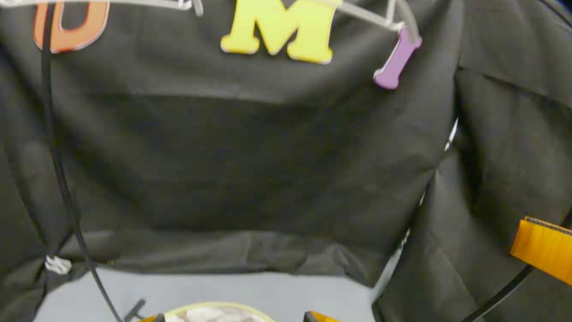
**Question:** What's the straight distance from the grey floor at x=75, y=313 over to the point at x=351, y=276? [cm]
**Answer:** 132.5 centimeters or so.

**Question:** What's the straight distance from the point at x=224, y=71 over to the point at x=82, y=110? [cm]
**Answer:** 43.3 centimeters or so.

**Question:** What's the straight distance from the point at x=349, y=20 over to the point at x=256, y=47? [cm]
**Answer:** 29.9 centimeters or so.

**Question:** What's the straight distance from the point at x=317, y=70 over to the point at x=33, y=272? [cm]
**Answer:** 141.3 centimeters or so.

**Question:** How far away does the grey floor at x=75, y=313 sit from the point where this was shot? [cm]
**Answer:** Close to 69.8 centimeters.

**Question:** Of the point at x=351, y=276 and the point at x=317, y=70, which lies nearer to the camera?
**Answer:** Closer: the point at x=317, y=70

